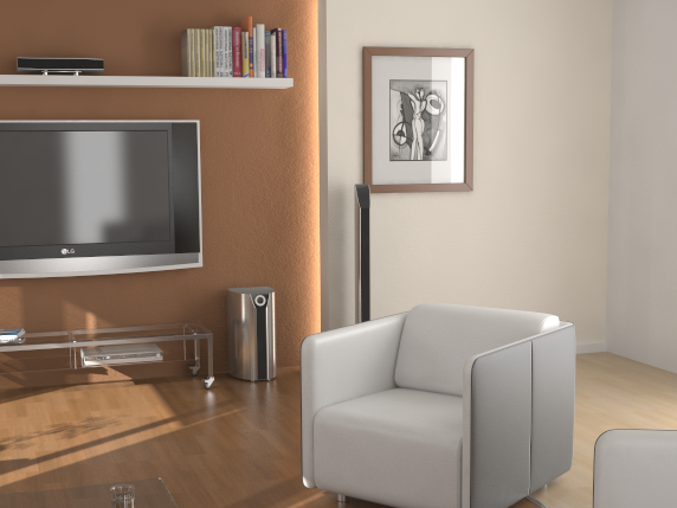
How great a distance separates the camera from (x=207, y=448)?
487cm

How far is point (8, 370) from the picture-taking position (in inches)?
227

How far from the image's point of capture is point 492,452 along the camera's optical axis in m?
3.75

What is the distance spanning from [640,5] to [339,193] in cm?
224

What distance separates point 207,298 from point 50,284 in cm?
95

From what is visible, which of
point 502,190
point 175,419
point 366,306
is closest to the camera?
point 175,419

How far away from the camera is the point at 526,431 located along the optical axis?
3.97 m

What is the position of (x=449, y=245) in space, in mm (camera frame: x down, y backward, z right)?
(-52, -6686, 703)

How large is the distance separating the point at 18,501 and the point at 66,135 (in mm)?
3178

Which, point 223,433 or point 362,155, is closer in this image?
point 223,433

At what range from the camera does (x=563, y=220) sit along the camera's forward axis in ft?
22.8

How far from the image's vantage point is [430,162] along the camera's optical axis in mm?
6584

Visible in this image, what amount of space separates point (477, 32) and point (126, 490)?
4.32m

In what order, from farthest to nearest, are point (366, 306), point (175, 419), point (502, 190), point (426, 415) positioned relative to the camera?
point (502, 190)
point (366, 306)
point (175, 419)
point (426, 415)

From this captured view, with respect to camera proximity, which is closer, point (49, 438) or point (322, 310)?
point (49, 438)

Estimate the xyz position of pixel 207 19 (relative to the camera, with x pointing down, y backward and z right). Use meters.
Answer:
(-1.40, -6.31, -0.78)

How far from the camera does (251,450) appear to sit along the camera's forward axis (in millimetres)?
4825

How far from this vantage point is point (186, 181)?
626 centimetres

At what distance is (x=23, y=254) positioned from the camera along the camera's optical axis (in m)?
5.99

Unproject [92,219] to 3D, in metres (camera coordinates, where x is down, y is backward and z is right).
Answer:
(-0.20, -6.10, -1.43)

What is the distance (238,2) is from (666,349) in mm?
3372

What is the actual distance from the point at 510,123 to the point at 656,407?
210 centimetres

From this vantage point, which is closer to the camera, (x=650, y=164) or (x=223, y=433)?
(x=223, y=433)
